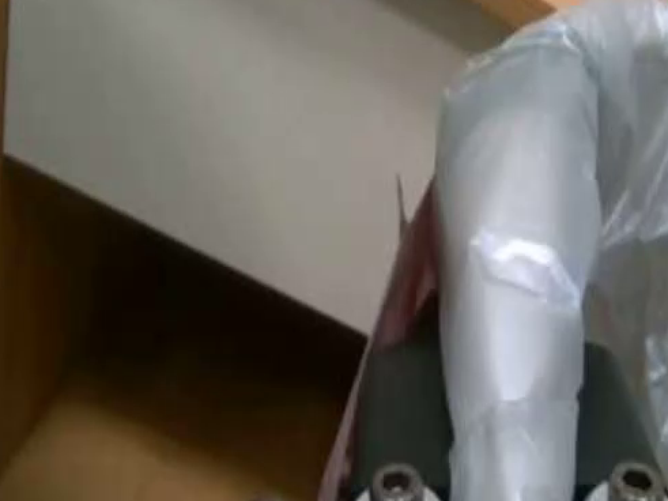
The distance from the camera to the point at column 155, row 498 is 52 centimeters.
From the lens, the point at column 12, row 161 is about 38 centimeters away.
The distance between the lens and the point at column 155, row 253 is 69 centimeters.
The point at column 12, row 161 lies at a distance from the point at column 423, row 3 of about 23 centimeters.
